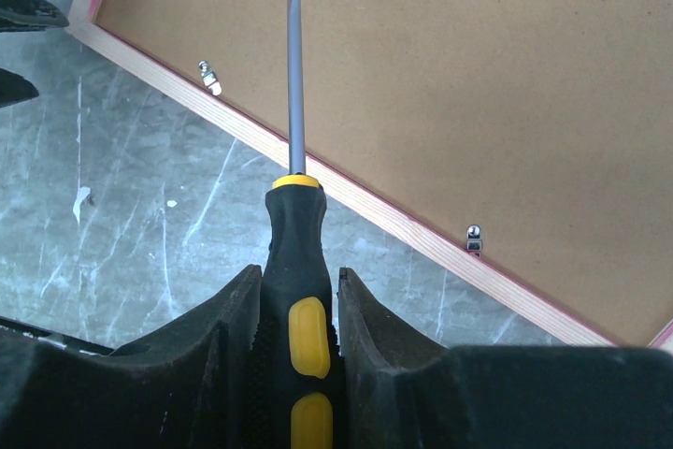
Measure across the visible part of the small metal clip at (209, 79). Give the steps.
Physical span: about 2.4 cm
Opposite edges: (201, 62), (217, 95)
Span in the image = sqrt((217 - 201)^2 + (95 - 62)^2) = 37 px
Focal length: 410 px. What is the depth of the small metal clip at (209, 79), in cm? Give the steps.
Distance = focal length * physical span / span in the image = 410 * 2.4 / 37 = 26.6 cm
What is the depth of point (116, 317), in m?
0.34
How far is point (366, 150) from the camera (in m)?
0.25
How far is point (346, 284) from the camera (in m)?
0.12
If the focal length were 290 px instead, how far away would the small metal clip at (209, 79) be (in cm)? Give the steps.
Distance = focal length * physical span / span in the image = 290 * 2.4 / 37 = 18.8 cm
